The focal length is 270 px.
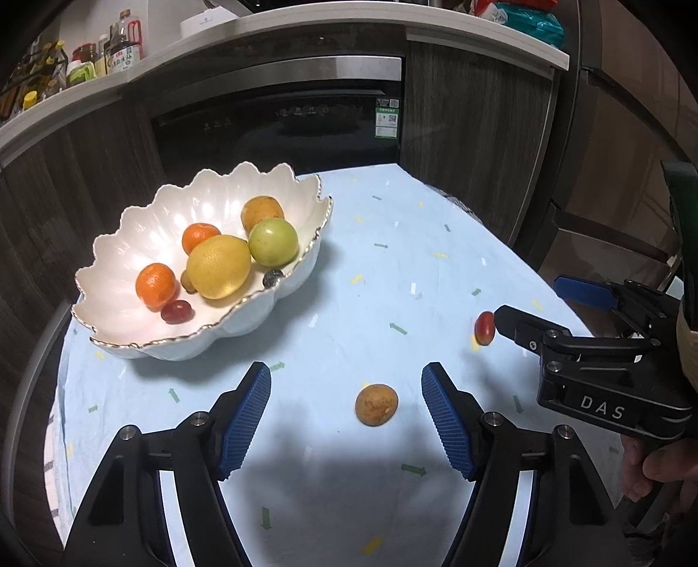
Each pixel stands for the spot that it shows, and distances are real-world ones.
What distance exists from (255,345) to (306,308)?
0.182 feet

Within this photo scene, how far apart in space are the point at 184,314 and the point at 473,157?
568mm

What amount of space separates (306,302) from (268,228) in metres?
0.076

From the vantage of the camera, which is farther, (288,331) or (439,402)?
(288,331)

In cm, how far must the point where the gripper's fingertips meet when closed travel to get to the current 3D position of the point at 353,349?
7.3

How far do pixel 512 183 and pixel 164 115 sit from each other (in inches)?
32.31

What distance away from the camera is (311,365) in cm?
19.4

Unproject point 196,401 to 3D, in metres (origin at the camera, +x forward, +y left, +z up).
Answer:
(0.169, 0.112, -0.080)

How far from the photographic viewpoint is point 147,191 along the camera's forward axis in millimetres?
525

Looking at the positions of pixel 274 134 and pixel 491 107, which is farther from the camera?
pixel 274 134

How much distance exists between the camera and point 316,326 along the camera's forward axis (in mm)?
219

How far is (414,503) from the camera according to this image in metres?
0.122

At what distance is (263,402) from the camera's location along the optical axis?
4.20 inches

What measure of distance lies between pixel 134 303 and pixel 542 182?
75.3 centimetres

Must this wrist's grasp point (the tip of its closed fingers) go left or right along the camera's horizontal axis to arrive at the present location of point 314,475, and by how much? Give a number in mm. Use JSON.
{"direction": "left", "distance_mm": 19}

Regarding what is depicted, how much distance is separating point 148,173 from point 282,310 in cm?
63.3

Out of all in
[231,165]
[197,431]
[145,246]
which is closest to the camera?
[197,431]

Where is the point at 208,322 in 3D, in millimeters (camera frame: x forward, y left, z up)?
(212, 120, -22)

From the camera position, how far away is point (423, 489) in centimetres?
12.8

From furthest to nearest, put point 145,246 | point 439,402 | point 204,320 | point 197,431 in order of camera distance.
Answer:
point 145,246
point 204,320
point 439,402
point 197,431

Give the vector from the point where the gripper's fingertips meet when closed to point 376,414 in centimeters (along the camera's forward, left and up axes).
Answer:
(1.9, -1.9, -3.6)

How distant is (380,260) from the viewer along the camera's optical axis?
0.892ft

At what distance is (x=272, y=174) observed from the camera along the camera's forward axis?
300 mm

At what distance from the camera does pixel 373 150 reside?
19.03 inches

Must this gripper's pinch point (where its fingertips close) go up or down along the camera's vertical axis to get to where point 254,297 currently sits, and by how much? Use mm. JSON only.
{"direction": "up", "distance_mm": 34}

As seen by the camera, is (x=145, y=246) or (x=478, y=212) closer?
(x=145, y=246)

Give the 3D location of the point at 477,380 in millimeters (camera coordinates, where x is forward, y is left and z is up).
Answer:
(177, -99, -63)
